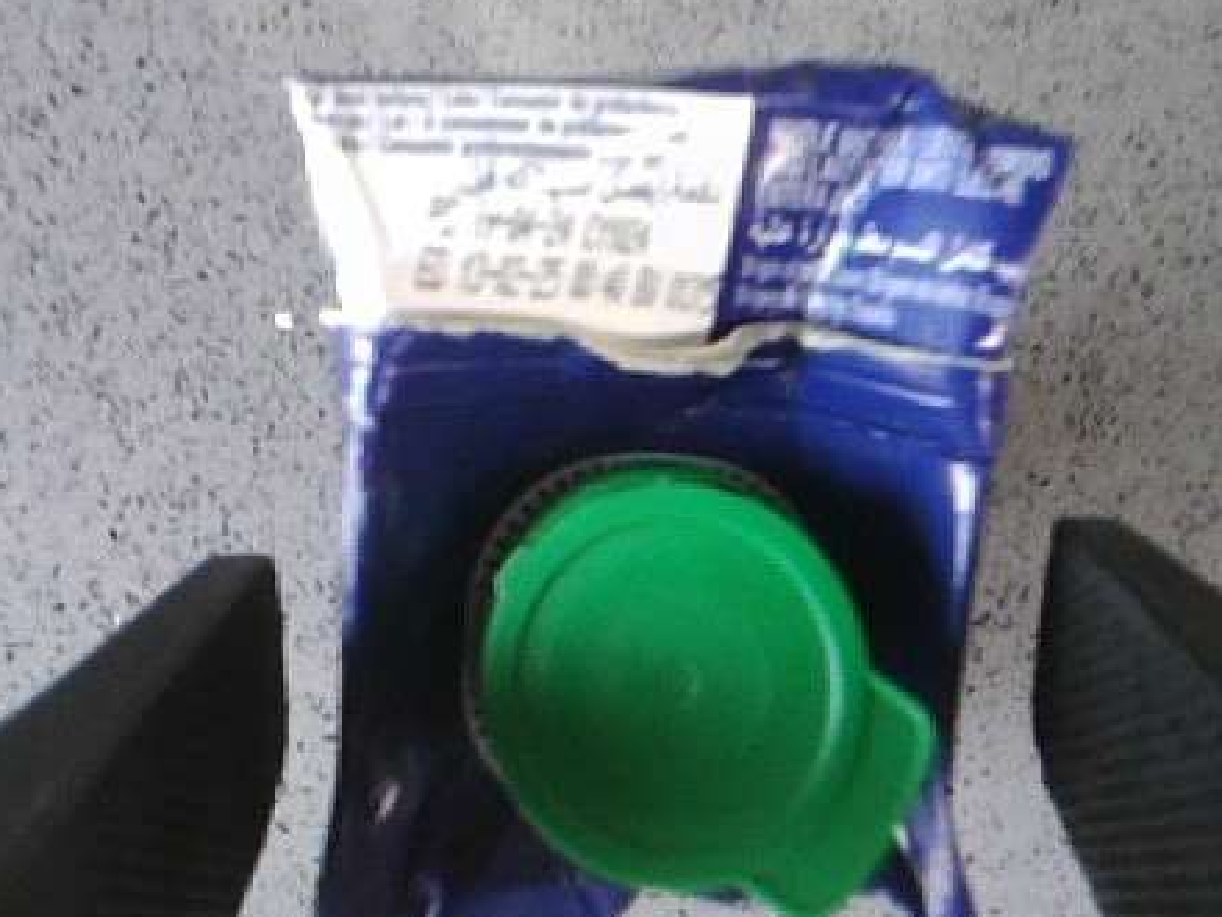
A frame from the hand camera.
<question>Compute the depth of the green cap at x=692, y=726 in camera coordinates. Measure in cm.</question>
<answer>about 10.9 cm</answer>
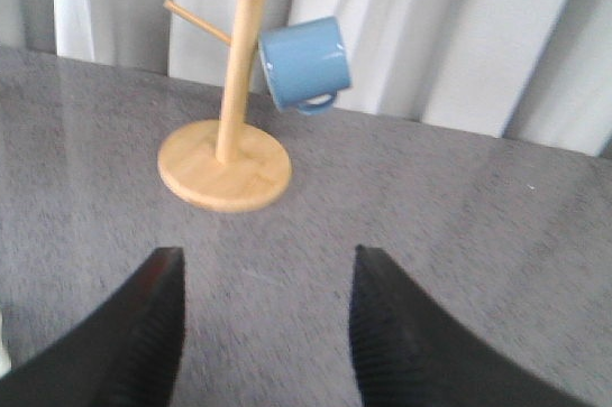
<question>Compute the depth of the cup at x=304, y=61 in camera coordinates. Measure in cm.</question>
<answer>about 46.2 cm</answer>
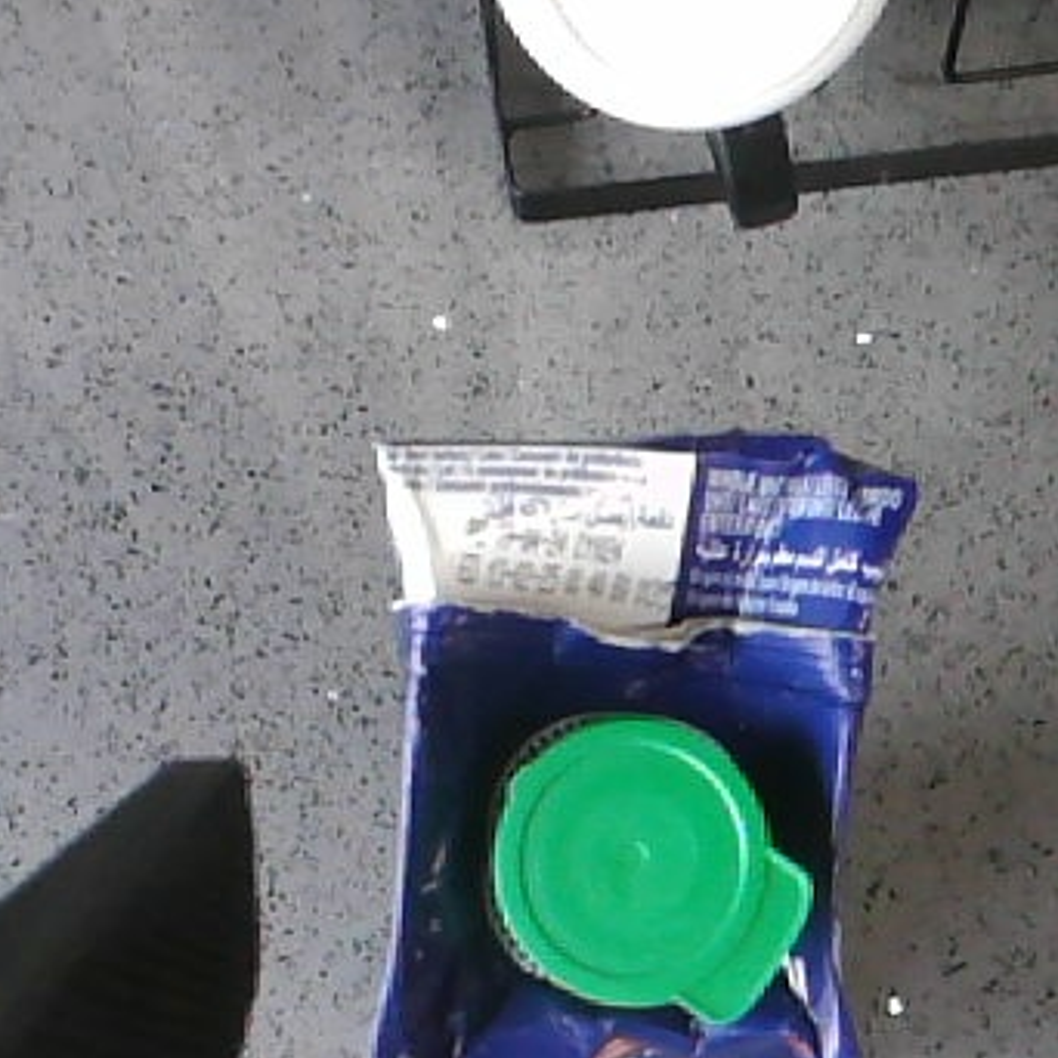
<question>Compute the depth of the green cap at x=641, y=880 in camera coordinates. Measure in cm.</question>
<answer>about 17.2 cm</answer>
